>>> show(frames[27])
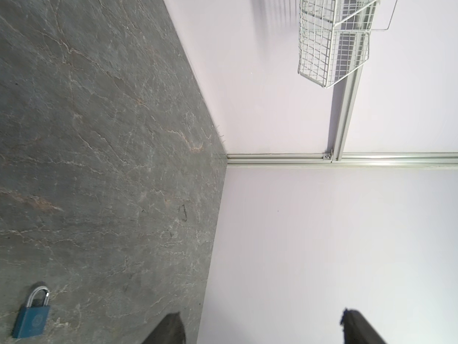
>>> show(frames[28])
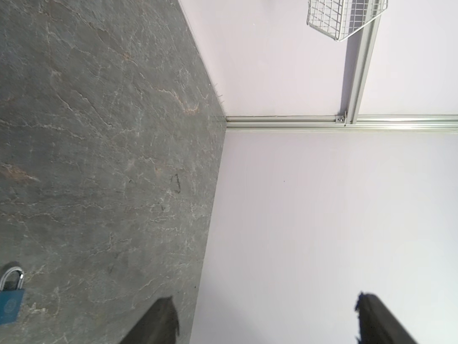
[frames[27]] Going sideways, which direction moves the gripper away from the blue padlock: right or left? right
